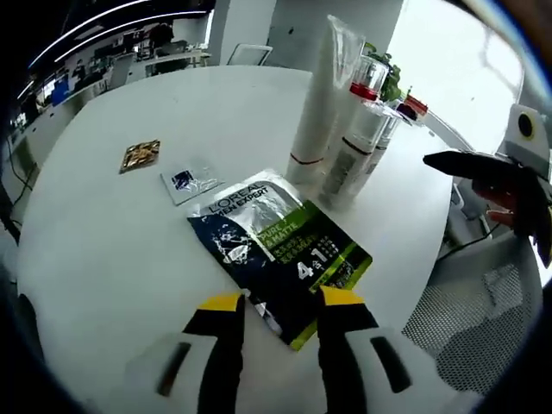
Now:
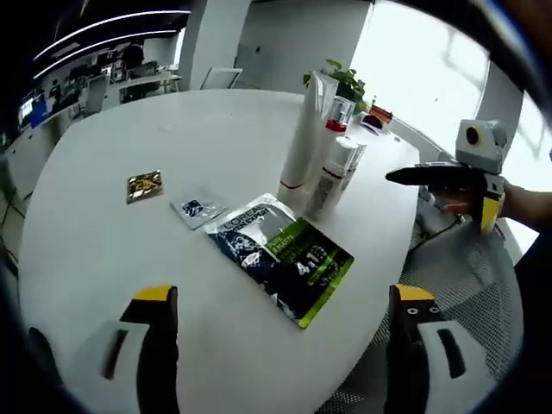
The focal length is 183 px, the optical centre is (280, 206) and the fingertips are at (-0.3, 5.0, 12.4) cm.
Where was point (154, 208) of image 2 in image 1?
[144, 179]
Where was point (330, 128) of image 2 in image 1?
[356, 92]
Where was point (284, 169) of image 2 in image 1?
[295, 139]
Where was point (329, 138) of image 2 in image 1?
[354, 104]
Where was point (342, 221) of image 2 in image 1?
[363, 211]
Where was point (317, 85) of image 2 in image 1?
[335, 30]
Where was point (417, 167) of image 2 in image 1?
[463, 153]
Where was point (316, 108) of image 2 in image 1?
[335, 62]
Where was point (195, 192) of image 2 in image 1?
[190, 163]
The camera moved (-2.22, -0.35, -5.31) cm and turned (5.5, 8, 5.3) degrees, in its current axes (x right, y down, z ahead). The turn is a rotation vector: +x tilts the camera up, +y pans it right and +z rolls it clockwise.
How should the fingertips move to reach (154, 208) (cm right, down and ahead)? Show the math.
In image 1: (144, 179)
Lens distortion: too large to triangulate
Estimated depth ≈ 21.0 cm
Right of the camera ≈ -17.4 cm
Down from the camera ≈ 0.3 cm
From the fingertips = (right, down, depth) − fingertips = (-17.4, 0.3, 21.0) − (-0.3, 5.0, 12.4) = (-17.1, -4.7, 8.6) cm
Would closing now pinch that exact spot? no
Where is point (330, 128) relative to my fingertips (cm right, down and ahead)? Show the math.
In image 1: (356, 92)
Lens distortion: too large to triangulate
Estimated depth ≈ 23.0 cm
Right of the camera ≈ 7.0 cm
Down from the camera ≈ -10.8 cm
From the fingertips = (right, down, depth) − fingertips = (7.0, -10.8, 23.0) − (-0.3, 5.0, 12.4) = (7.3, -15.8, 10.6) cm
Would closing now pinch that exact spot? no
